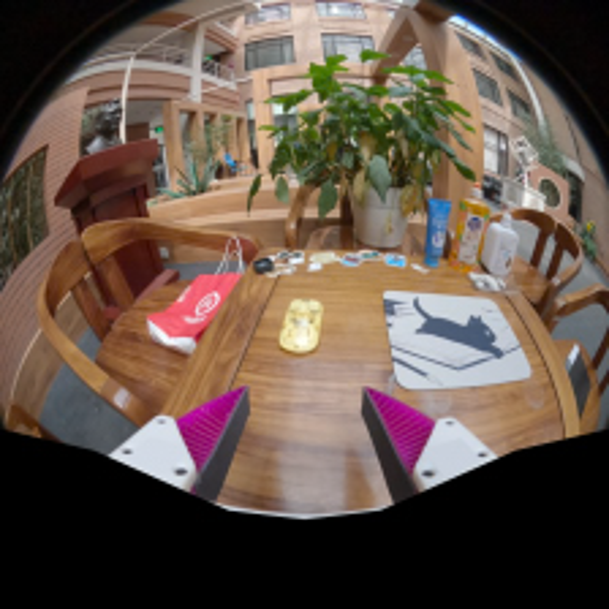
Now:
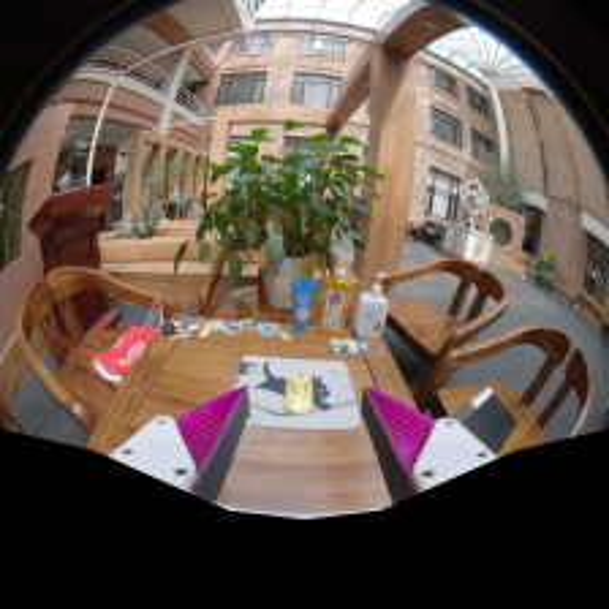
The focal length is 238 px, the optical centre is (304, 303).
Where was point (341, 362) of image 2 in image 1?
[490, 300]
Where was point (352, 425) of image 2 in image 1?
[524, 375]
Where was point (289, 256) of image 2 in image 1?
[391, 185]
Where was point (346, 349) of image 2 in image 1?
[488, 285]
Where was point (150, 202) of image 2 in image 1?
[196, 165]
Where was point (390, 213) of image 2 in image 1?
[466, 155]
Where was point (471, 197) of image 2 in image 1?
[522, 153]
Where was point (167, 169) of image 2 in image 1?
[208, 132]
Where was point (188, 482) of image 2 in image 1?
on the gripper
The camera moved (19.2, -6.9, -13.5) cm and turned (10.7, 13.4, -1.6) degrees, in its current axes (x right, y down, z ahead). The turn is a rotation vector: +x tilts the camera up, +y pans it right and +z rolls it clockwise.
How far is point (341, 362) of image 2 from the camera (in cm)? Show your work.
In image 1: (490, 300)
Lens distortion: too large to triangulate
Depth by eye ~ 58.6 cm
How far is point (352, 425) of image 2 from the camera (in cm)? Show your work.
In image 1: (524, 375)
Lens distortion: too large to triangulate
Depth by eye ~ 41.1 cm
